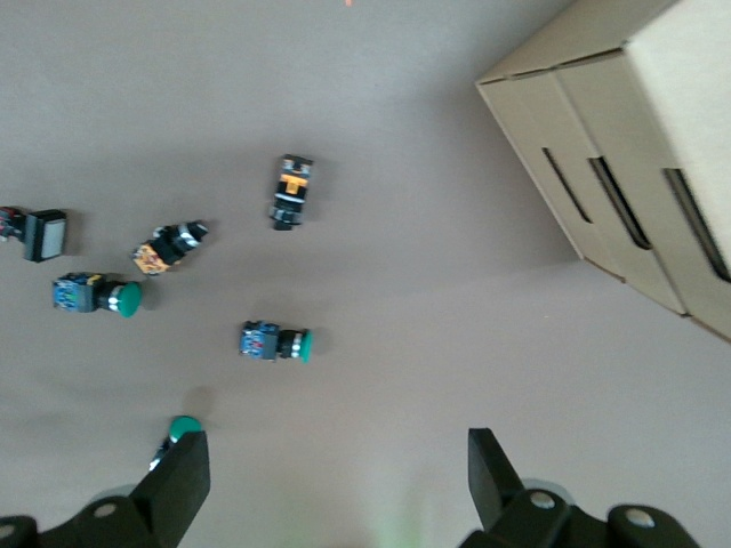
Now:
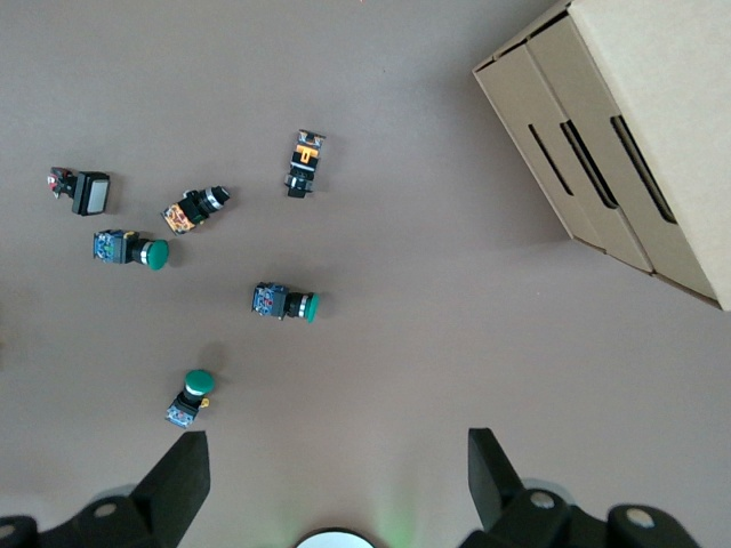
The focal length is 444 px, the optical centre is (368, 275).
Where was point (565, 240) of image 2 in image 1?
[574, 261]
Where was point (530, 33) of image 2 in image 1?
[562, 62]
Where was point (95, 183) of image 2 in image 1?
[49, 224]
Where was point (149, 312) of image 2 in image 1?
[123, 359]
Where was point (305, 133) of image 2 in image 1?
[291, 159]
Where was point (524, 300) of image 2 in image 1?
[532, 325]
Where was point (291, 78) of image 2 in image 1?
[271, 96]
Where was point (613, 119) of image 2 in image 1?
[668, 170]
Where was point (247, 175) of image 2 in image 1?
[225, 206]
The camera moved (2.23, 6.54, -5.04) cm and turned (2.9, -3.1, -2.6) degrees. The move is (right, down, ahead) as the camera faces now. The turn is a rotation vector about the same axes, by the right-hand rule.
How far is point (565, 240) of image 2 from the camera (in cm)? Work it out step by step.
Match in image 1: (574, 261)
Lens distortion: small
Without the rotation = (574, 261) rotated by (-2.9, 3.1, 2.6) degrees = (604, 294)
Parallax in y = 294 - 240 = 54 px
Pixels from centre = 294 - 275 = 19 px
Depth = (focal length · move down - pixels from centre · move ahead) / parallax = (444 · 6.54 - 19 · (-5.04)) / 54 = (2903.76 - (-95.76)) / 54 = 2999.52 / 54 = 55.5 cm
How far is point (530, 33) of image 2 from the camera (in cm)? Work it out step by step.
Match in image 1: (562, 62)
Lens distortion: small
Without the rotation = (562, 62) rotated by (-2.9, 3.1, 2.6) degrees = (596, 93)
Parallax in x = 596 - 530 = 66 px
Pixels from centre = 596 - 368 = 228 px
Depth = (focal length · move right - pixels from centre · move ahead) / parallax = (444 · 2.23 - 228 · (-5.04)) / 66 = (990.12 - (-1149.12)) / 66 = 2139.24 / 66 = 32.4 cm
